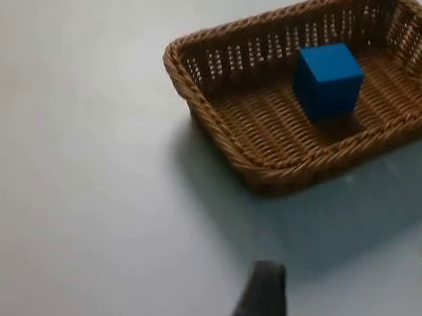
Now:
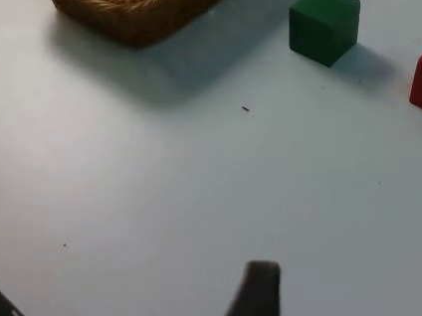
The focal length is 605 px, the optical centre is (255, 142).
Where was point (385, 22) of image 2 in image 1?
out of view
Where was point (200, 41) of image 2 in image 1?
[327, 211]
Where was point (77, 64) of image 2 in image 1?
[191, 194]
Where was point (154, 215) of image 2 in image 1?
out of view
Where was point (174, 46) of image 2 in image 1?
[297, 207]
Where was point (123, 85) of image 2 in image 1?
[230, 241]
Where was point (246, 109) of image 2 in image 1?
out of view
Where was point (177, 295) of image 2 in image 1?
out of view
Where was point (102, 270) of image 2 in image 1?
out of view
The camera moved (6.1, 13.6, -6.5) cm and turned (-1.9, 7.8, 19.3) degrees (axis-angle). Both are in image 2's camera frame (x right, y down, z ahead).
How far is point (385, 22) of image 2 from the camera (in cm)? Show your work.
Match in image 1: out of view, so can't triangulate
Depth by eye ≈ 63.4 cm
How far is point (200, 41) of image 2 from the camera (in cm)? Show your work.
Match in image 1: (327, 211)
Lens distortion: small
Corrected for the turn = (327, 211) rotated by (1.9, -7.8, -19.3) degrees = (261, 177)
Disparity in y = 177 − 41 = 136 px
Pixels from centre = 177 − 142 = 35 px
Depth = (focal length × move down − pixels from centre × move ahead) / disparity = (605 × 13.6 − 35 × (-6.5)) / 136 = (8228 − (-227.5)) / 136 = 8455.5 / 136 = 62.2 cm
